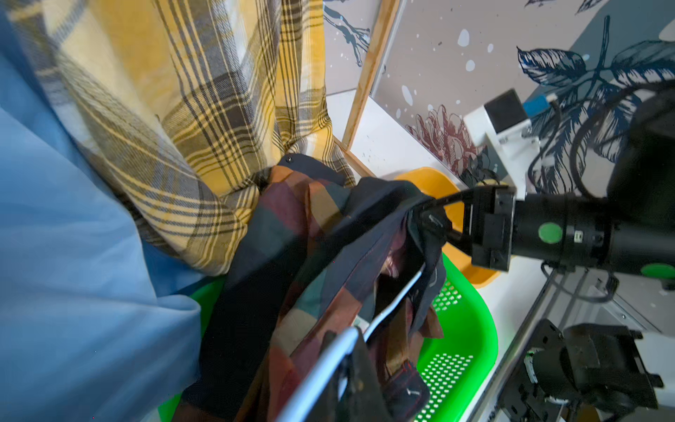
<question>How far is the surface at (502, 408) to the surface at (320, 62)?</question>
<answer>61.1 centimeters</answer>
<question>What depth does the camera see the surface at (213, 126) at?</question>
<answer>22.0 centimeters</answer>
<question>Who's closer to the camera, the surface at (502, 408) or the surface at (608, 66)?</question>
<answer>The surface at (502, 408)</answer>
